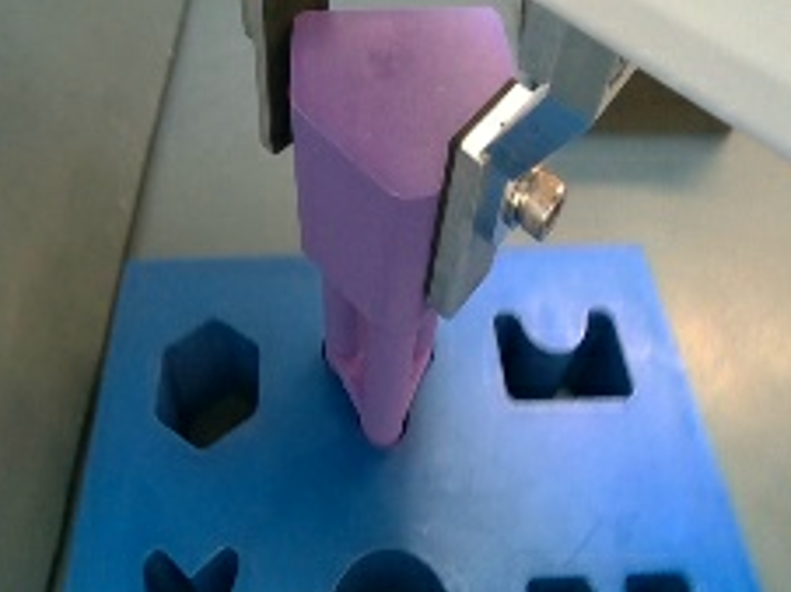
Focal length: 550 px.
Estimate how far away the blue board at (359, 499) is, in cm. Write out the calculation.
Physical size ≈ 22.8 cm
Opposite edges: (82, 499), (726, 499)
Size in pixels = 726 - 82 = 644 px
Distance from the camera = focal length × physical size / size in pixels = 550 × 22.8 / 644 = 19.5 cm
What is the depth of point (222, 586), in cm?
19.6
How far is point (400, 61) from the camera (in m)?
0.138
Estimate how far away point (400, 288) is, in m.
0.147
